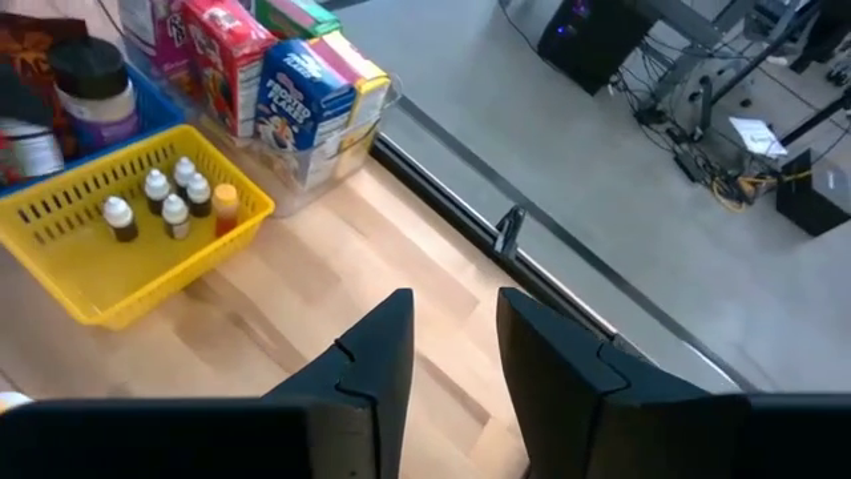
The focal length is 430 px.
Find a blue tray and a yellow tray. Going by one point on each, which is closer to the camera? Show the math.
Blue tray: pixel (161, 115), depth ≈ 37.3 cm
Yellow tray: pixel (111, 278), depth ≈ 33.3 cm
Depths: 33.3 < 37.3
Answer: yellow tray
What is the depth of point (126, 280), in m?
0.337
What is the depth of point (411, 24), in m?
2.350
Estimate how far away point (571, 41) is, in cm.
248.3
